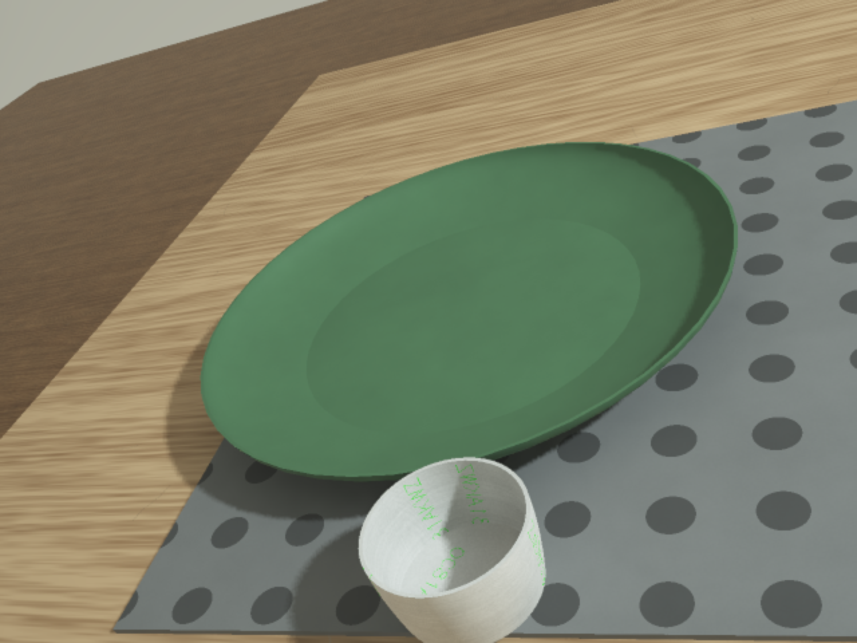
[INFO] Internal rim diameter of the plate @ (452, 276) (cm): 27
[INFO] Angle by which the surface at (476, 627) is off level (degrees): 83
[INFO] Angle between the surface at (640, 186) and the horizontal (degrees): 24
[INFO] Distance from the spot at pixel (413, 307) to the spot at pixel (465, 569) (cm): 19
